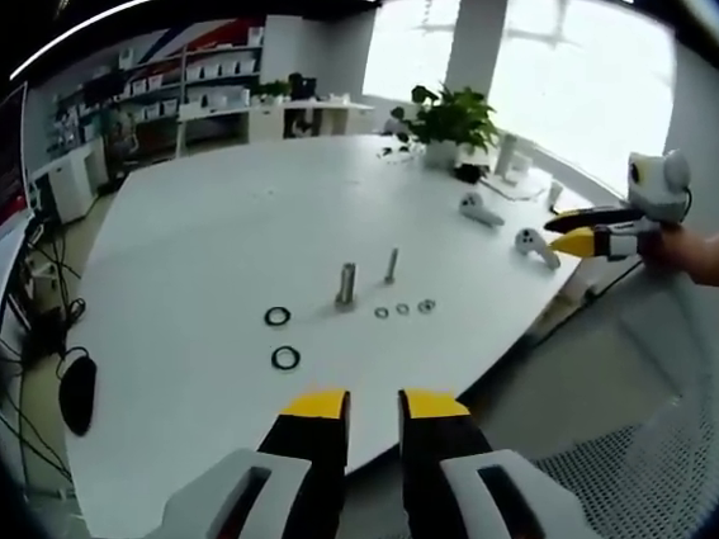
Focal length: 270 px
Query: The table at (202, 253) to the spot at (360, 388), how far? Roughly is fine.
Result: I get 37 cm.
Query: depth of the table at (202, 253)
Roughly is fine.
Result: It's about 44 cm away.
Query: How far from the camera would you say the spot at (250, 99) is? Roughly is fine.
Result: It's roughly 290 cm from the lens.
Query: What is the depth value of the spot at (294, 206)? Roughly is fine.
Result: Estimated at 61 cm.
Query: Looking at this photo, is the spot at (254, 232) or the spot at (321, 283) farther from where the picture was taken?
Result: I'd go with the spot at (254, 232).
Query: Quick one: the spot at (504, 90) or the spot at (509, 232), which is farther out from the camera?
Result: The spot at (504, 90) is farther.
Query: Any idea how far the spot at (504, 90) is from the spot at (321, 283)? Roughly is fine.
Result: Straight line: 279 cm.
